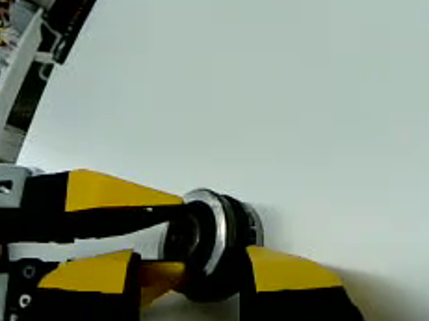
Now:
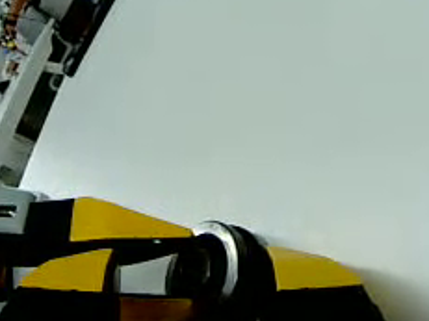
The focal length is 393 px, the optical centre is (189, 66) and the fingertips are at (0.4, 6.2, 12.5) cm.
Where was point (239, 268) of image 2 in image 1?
[227, 235]
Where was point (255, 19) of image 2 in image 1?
out of view
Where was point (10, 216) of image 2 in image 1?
[6, 191]
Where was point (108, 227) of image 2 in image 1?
[102, 197]
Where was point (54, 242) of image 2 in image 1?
[51, 213]
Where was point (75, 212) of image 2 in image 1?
[69, 184]
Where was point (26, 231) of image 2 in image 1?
[23, 204]
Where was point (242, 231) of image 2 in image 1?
[231, 199]
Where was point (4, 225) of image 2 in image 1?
[1, 200]
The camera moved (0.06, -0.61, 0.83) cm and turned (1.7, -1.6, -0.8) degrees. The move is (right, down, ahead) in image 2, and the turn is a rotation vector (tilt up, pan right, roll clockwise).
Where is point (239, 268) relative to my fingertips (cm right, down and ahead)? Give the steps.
Match in image 1: (227, 235)
Lens distortion: too large to triangulate
Depth: about 10.9 cm
Right of the camera: about 1.5 cm
Down from the camera: about 6.2 cm
Offset = (right, down, depth) - fingertips = (1.5, 6.2, 10.9) - (0.4, 6.2, 12.5) = (1.1, 0.0, -1.6) cm
Between the fingers? yes
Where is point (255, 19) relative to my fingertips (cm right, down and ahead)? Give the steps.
Match in image 1: out of view, so can't triangulate
Depth: about 22.4 cm
Right of the camera = (x - centre x) * depth / focal length = (255 - 189) * 22.4 / 393 = 3.8 cm
Down from the camera = (y - centre y) * depth / focal length = (19 - 66) * 22.4 / 393 = -2.7 cm
Offset = (right, down, depth) - fingertips = (3.8, -2.7, 22.4) - (0.4, 6.2, 12.5) = (3.4, -8.9, 9.9) cm
Between the fingers? no
